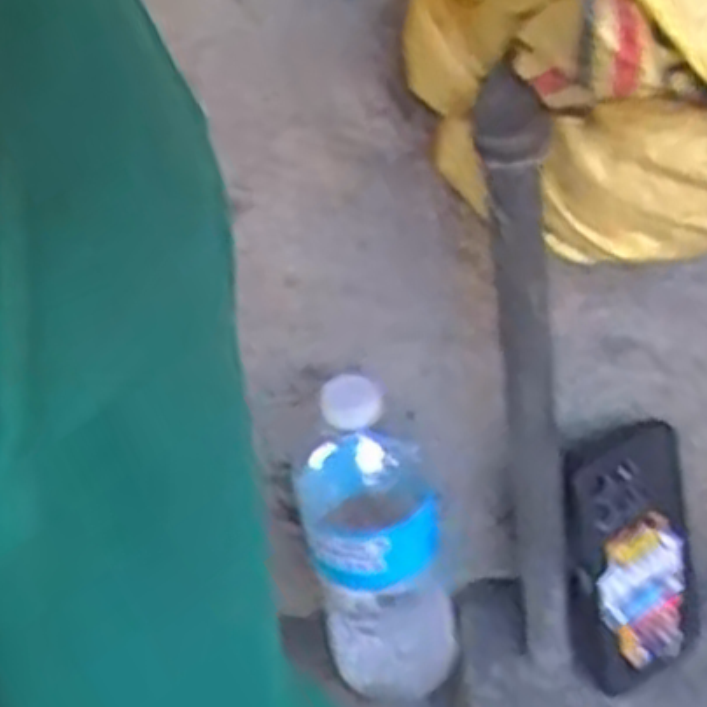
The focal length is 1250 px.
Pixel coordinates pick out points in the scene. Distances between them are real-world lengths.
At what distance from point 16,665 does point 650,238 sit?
1.259 feet

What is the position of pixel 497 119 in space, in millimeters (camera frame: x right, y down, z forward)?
(64, -102, 552)

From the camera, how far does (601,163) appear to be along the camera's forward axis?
0.571m

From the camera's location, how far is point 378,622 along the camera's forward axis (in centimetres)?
83.2

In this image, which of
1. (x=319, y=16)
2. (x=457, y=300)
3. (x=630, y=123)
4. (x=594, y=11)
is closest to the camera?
(x=594, y=11)

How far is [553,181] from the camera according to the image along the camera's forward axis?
1.926ft

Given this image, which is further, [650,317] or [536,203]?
[650,317]

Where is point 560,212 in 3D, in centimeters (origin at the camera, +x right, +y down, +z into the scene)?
(9.9, -6.7, 59.2)

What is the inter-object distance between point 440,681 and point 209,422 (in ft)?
1.843

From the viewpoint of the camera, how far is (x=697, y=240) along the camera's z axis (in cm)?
56.9

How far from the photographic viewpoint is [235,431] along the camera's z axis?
0.992ft

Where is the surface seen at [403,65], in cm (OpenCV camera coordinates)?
(2.5, -13.7, 60.6)

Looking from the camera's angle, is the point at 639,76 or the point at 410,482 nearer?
the point at 639,76

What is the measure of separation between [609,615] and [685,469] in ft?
0.332

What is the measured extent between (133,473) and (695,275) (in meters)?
0.505

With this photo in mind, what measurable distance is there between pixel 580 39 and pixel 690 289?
26.8 centimetres

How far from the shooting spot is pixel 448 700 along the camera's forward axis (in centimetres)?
79.6

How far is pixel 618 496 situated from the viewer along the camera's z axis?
71.0 cm

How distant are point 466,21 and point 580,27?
0.085m

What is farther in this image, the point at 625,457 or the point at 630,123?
the point at 625,457

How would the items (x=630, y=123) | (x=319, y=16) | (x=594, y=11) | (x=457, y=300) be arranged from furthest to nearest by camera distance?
(x=457, y=300) > (x=319, y=16) > (x=630, y=123) > (x=594, y=11)

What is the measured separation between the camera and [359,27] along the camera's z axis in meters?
0.613

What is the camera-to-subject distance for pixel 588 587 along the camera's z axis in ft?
2.374
